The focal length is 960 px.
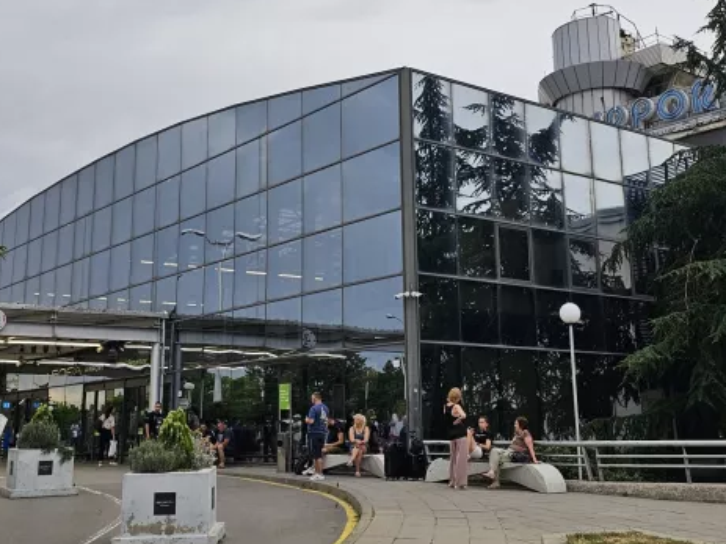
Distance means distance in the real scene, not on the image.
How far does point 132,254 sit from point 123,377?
453 centimetres

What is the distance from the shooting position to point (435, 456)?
22595 mm

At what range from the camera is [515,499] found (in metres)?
15.6

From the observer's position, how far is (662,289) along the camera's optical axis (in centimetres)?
2708

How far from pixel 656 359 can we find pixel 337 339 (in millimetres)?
8040

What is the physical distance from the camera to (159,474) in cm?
1100

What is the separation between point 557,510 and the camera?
46.1 feet

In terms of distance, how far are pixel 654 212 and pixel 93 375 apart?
21.5 m

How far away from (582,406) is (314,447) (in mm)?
8183

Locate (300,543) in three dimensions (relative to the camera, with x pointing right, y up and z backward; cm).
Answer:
(-75, -320, -1158)

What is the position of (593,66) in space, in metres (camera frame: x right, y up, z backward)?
(11.76, 10.50, -48.35)

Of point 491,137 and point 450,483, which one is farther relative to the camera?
point 491,137

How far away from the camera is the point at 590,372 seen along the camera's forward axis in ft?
88.9

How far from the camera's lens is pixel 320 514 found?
14569 mm

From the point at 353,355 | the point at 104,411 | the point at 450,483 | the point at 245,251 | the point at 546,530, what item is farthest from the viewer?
the point at 104,411

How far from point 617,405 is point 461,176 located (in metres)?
7.78

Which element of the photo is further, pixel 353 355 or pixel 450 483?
pixel 353 355

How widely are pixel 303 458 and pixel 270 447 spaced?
178 inches

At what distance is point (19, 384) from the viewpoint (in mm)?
42158

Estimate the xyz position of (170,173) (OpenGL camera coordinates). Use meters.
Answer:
(-6.94, 3.57, -34.12)

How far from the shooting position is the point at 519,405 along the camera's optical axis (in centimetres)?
2495

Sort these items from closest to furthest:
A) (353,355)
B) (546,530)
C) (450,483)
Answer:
(546,530) → (450,483) → (353,355)

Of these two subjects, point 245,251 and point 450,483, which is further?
point 245,251
